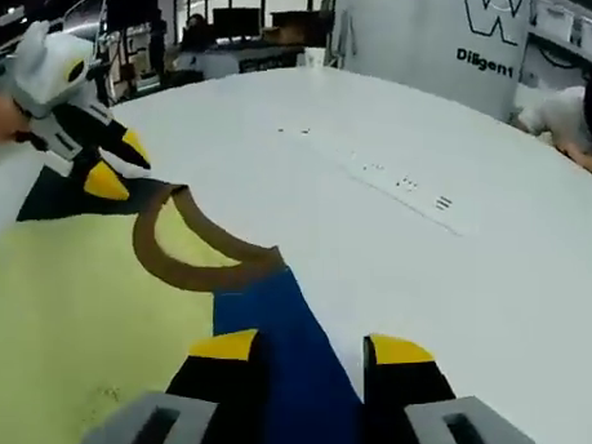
- depth of the point at [484, 218]
Use mm. Number only.
= 239
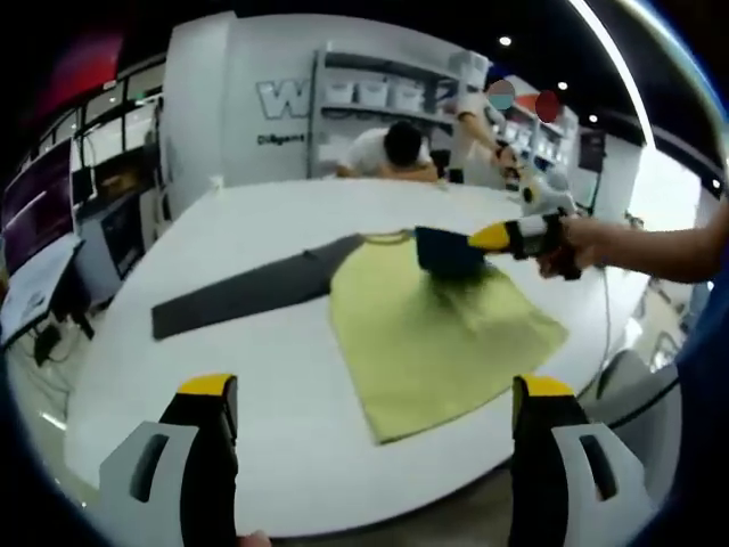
- depth of the point at [232, 329]
Use mm. Number only.
= 297
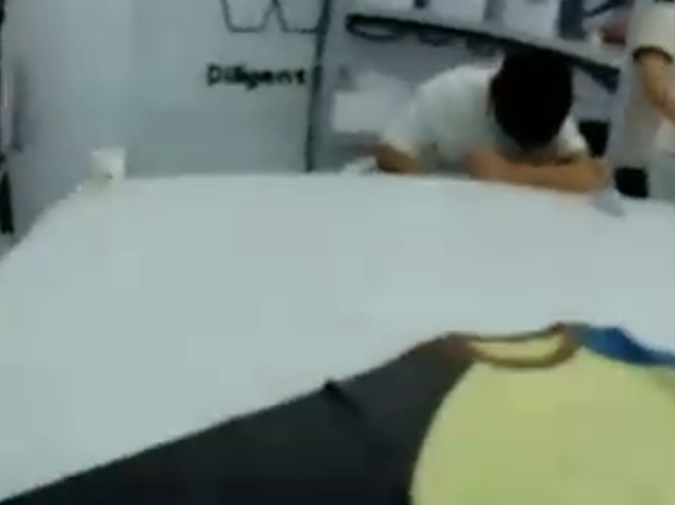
- depth of the point at [64, 464]
Use mm. Number only.
= 179
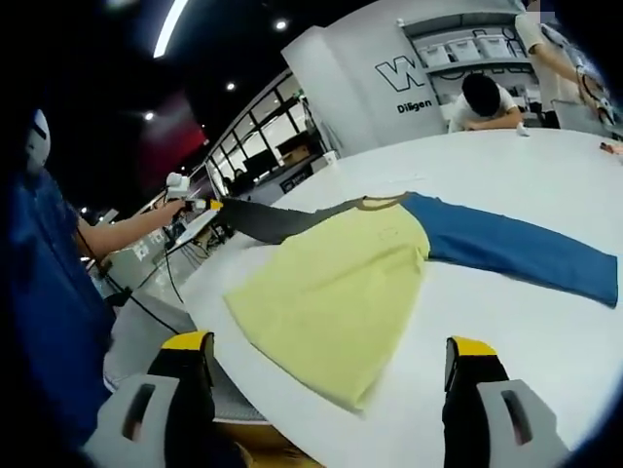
- depth of the point at [316, 102]
Use mm. Number only.
= 2444
